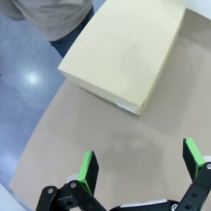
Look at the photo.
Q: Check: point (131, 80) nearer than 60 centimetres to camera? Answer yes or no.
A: Yes.
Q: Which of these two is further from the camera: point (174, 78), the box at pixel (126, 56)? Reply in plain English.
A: Seen from the camera, of point (174, 78) and the box at pixel (126, 56) the further one is point (174, 78).
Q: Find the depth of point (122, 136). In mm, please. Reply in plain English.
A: Measured from the camera, point (122, 136) is 426 millimetres away.
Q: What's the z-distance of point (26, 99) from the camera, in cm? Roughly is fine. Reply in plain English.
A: The distance between the lens and point (26, 99) is 161 centimetres.
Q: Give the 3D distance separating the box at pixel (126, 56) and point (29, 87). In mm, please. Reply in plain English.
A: The distance separating the box at pixel (126, 56) and point (29, 87) is roughly 1575 millimetres.
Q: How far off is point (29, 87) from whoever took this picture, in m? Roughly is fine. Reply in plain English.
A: Along the camera's viewing axis, point (29, 87) is 1.64 metres out.
